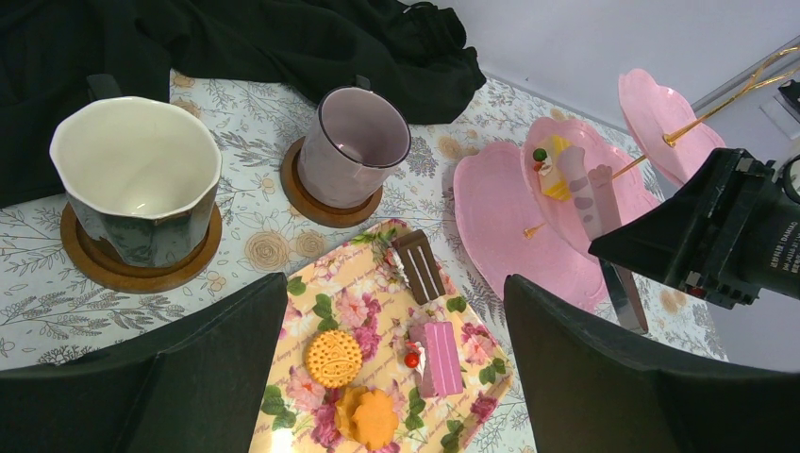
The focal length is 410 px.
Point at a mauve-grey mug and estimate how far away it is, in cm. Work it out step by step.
Location: (357, 143)
Edge pixels: (307, 190), (389, 102)
Size in the image = sqrt((389 - 307)^2 + (190 - 102)^2) = 120 px
Actual size ≈ 11.4 cm
Distance from the camera = focal length * actual size / size in the image = 410 * 11.4 / 120 = 39.0 cm
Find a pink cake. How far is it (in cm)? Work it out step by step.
Location: (442, 384)
Edge pixels: (429, 322), (443, 396)
Size in the image = sqrt((443 - 429)^2 + (396 - 322)^2) = 75 px
Actual size ≈ 6.4 cm
Distance from the camera = focal length * actual size / size in the image = 410 * 6.4 / 75 = 35.0 cm
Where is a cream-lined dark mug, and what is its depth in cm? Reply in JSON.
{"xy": [134, 151], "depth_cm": 27.4}
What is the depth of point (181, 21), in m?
0.375
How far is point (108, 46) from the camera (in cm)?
33.1
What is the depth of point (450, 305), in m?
0.431
